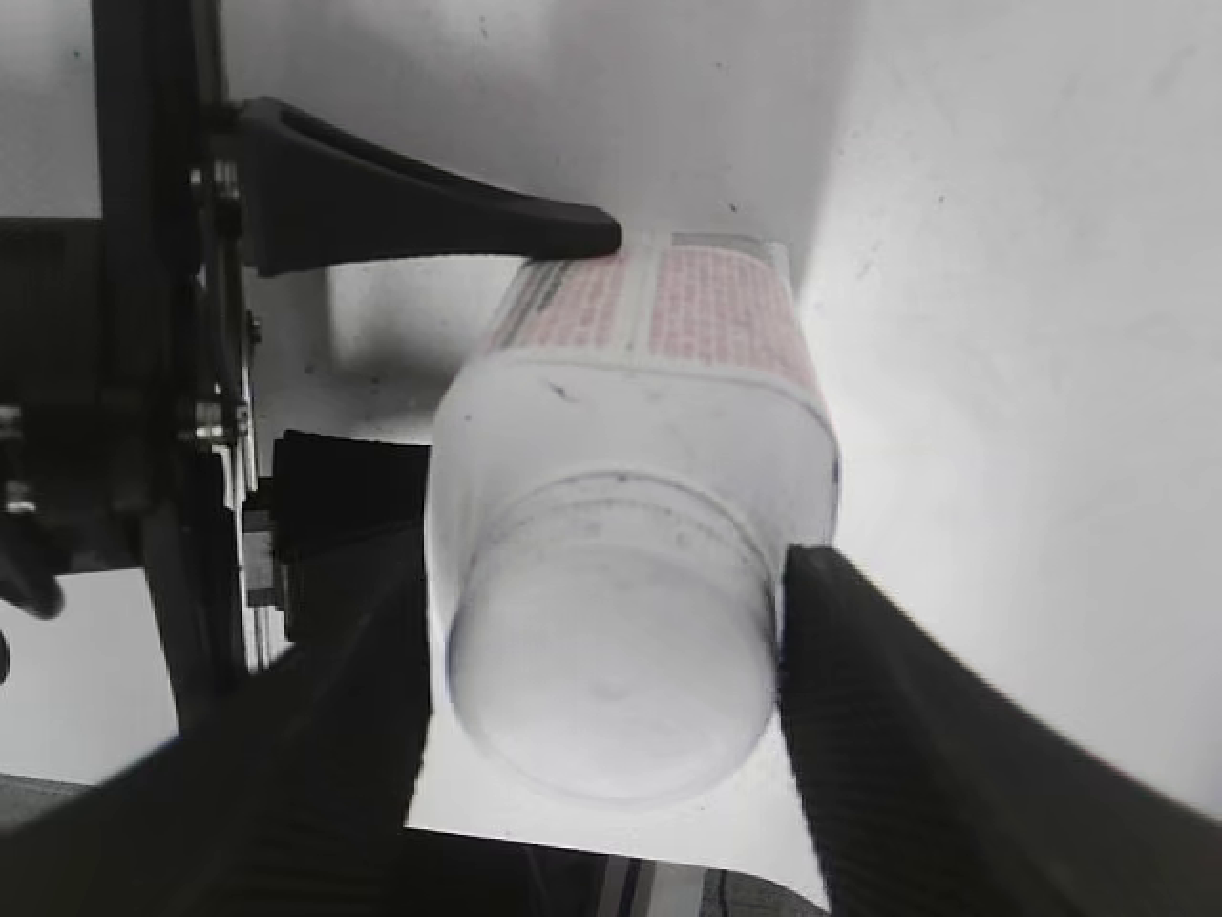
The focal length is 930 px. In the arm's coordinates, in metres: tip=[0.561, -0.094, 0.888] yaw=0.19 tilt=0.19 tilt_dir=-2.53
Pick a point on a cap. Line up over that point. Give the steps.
Cap: at (611, 669)
Where the gripper would land: (606, 620)
Error right in the picture: about 0.002 m
Error up in the picture: about 0.008 m (measured in the arm's xy plane; from this camera angle, the point appears below the landing spot)
Picture right, in the arm's axes = (cos(yaw), sin(yaw)) = (cos(0.19), sin(0.19)) = (0.982, 0.189)
Picture up, in the arm's axes = (-sin(yaw), cos(yaw)) = (-0.189, 0.982)
Move = error right * picture right + error up * picture up = 0.002 * (0.982, 0.189) + 0.008 * (-0.189, 0.982) = (0.000, 0.008) m
Goal = tip + move = (0.561, -0.094) + (0.000, 0.008) = (0.561, -0.086) m
Length of the move = sqrt(0.000^2 + 0.008^2) = 0.008 m
Lined up to begin with (within 0.02 m)? 0.008 < 0.02, so yes
